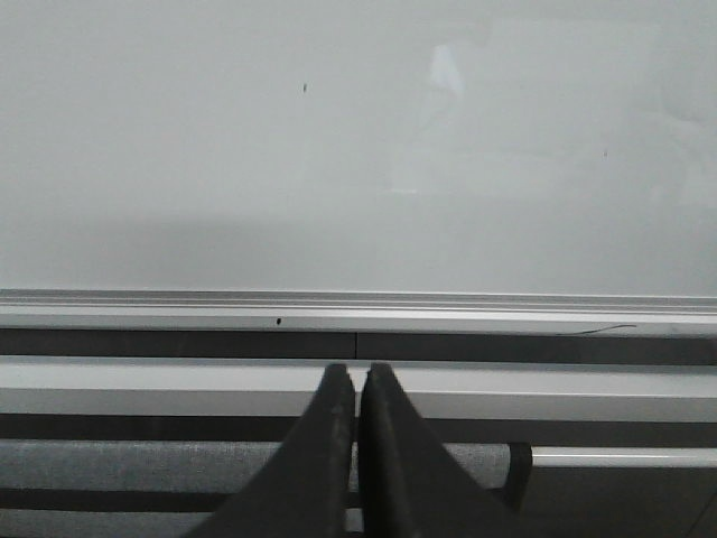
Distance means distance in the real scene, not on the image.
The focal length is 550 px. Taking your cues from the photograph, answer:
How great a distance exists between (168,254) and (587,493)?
0.806 ft

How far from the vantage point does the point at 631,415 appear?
0.26 m

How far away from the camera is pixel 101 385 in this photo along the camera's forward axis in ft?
0.80

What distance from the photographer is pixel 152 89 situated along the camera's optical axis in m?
0.17

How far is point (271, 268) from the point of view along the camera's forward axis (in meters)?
0.21

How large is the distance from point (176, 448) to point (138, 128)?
0.16m

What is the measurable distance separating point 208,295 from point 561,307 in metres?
0.14

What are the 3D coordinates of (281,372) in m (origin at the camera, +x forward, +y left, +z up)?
(0.243, 0.034, -0.055)

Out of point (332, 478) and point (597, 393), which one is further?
point (597, 393)

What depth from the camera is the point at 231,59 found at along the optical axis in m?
0.16

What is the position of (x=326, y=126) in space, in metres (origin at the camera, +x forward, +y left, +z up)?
(0.173, 0.010, 0.038)

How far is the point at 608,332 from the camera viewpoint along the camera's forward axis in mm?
228

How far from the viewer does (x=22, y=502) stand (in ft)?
0.92

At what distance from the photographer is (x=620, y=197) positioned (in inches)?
7.53

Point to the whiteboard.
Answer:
(359, 145)

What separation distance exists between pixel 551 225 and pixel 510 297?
0.04 metres

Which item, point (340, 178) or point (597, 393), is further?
point (597, 393)

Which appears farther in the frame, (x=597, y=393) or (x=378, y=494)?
(x=597, y=393)
